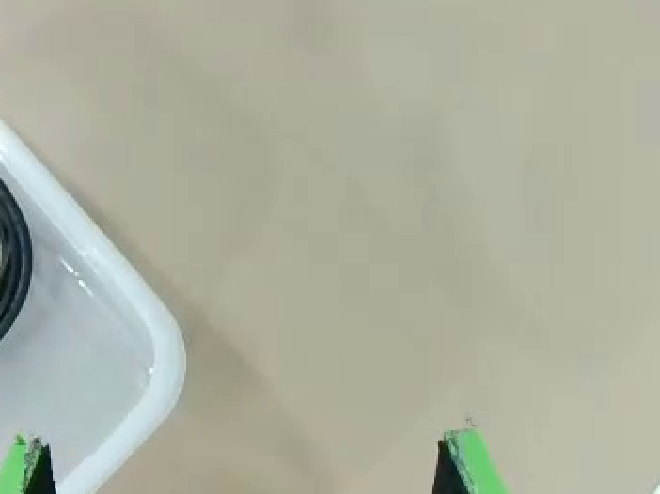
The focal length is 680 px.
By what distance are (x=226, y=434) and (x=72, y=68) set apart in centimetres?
25.9

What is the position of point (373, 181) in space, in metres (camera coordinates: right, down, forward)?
(0.026, -0.040, 0.410)

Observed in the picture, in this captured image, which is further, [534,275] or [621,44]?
[621,44]

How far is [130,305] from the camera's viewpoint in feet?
0.906

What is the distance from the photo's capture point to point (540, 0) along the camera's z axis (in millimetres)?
454

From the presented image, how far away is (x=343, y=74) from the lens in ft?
1.405

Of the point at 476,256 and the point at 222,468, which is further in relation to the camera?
the point at 476,256

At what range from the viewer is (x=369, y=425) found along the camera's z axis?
37.2 centimetres

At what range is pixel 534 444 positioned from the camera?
0.374 meters

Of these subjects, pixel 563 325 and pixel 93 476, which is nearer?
pixel 93 476

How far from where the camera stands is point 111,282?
0.924ft

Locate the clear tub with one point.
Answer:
(98, 254)

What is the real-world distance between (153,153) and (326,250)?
12.3cm

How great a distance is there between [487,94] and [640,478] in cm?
25.9

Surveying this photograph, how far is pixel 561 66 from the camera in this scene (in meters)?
0.440

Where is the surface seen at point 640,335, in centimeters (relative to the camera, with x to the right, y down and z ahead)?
(19.5, 5.3, 39.5)

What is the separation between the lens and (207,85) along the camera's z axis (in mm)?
422

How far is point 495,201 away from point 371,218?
79mm
